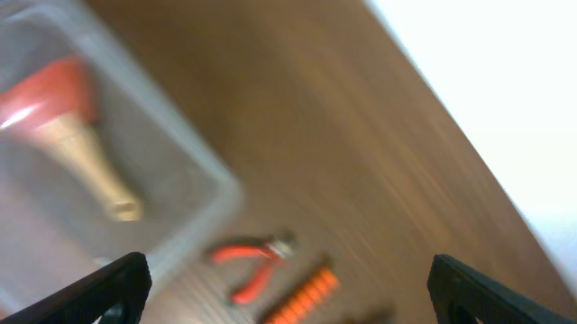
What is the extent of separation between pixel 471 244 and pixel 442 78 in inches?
9.56

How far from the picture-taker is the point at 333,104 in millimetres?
384

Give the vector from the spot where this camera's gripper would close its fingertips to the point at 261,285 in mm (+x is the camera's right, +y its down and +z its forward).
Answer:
(-30, 118, 261)

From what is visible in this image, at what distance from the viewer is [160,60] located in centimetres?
33.9

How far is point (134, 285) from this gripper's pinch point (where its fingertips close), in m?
0.046

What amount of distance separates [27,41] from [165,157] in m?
0.187

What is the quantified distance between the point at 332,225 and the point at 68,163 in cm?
31.3

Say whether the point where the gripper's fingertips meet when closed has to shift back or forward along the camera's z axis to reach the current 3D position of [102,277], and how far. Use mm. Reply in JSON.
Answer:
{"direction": "back", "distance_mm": 21}

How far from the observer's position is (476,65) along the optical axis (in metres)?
0.343

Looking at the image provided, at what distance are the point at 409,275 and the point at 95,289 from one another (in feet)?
1.362

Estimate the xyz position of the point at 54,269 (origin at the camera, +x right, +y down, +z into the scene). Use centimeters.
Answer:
(-24.7, 11.6, 30.9)

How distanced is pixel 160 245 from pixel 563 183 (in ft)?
1.603

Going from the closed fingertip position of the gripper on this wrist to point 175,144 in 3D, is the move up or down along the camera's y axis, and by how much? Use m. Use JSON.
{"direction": "up", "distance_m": 0.054}

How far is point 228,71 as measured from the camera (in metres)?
0.356

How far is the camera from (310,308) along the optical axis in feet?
1.204

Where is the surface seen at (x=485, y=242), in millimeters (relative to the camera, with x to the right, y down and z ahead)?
(295, 121, 428)

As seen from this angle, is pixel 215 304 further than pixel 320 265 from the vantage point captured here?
No

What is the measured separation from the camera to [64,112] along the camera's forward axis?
0.316 metres

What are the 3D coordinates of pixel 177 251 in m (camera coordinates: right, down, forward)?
(-0.125, 0.105, 0.336)

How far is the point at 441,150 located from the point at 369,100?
0.430ft

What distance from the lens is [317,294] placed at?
1.209ft

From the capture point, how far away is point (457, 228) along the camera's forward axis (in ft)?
1.375

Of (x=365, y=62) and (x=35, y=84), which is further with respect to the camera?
(x=365, y=62)

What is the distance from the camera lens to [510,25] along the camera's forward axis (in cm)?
28.6
